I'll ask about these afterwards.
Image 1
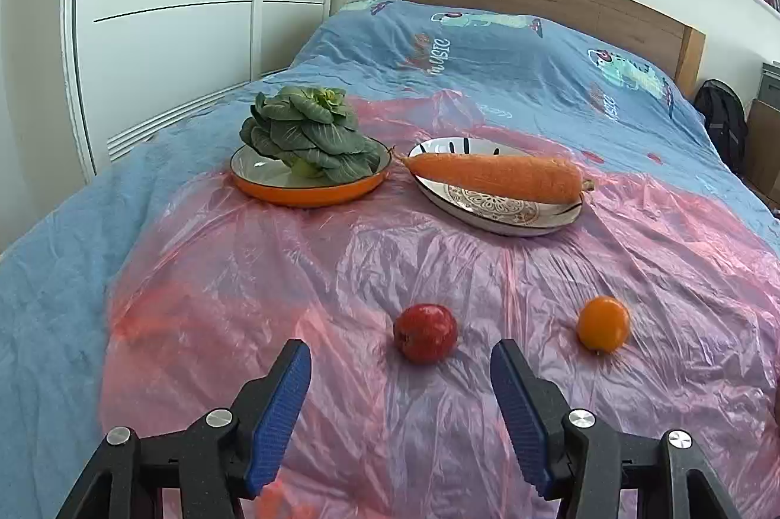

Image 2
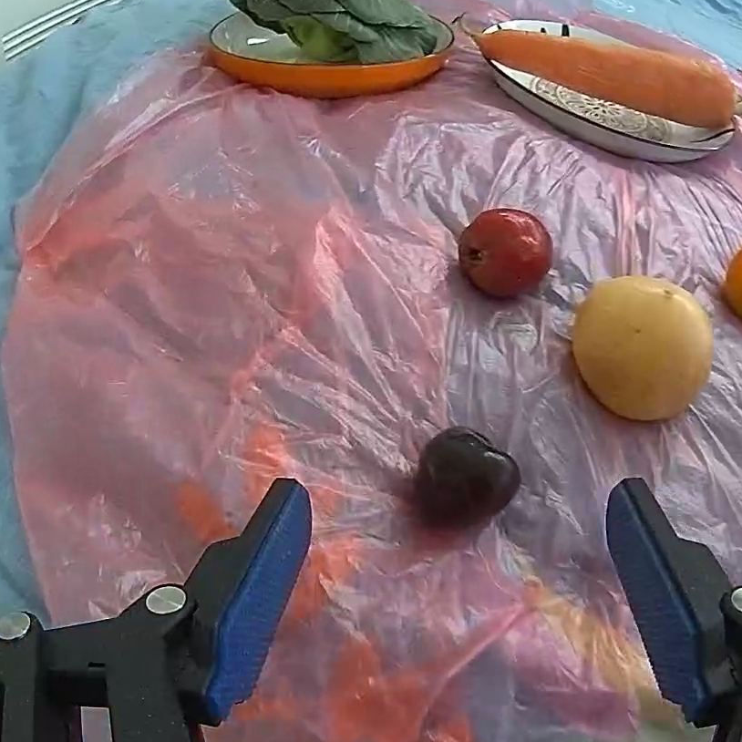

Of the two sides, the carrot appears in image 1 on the right.
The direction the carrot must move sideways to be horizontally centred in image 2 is left.
